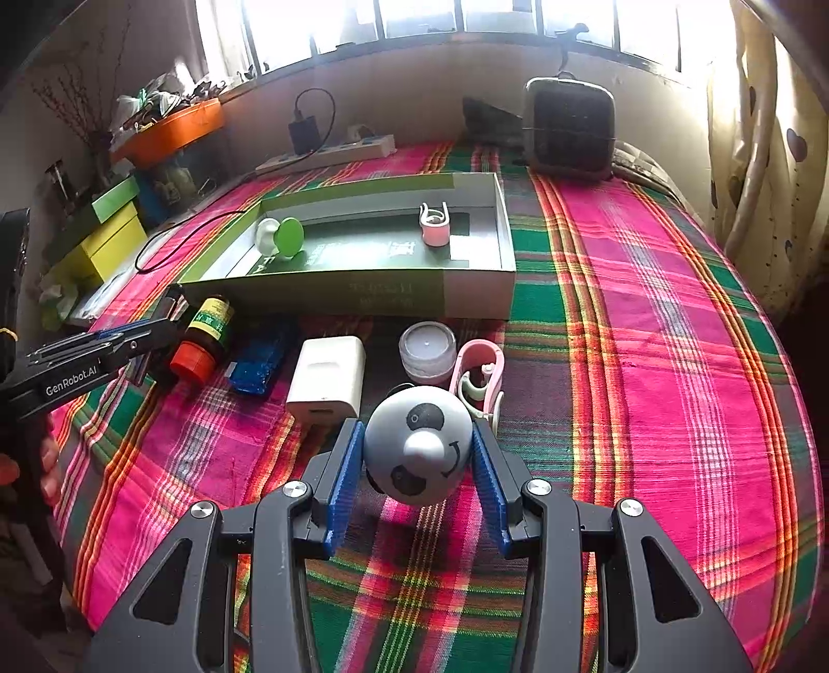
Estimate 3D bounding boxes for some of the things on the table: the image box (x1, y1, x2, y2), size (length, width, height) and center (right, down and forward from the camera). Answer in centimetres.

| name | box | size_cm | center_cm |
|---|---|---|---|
| blue plastic object | [324, 421, 365, 555] | [4.9, 0.4, 5.2] | [-1.8, 5.1, 9.8] |
| blue plastic object | [471, 427, 512, 558] | [4.3, 0.5, 4.8] | [2.3, 5.2, 9.3] |

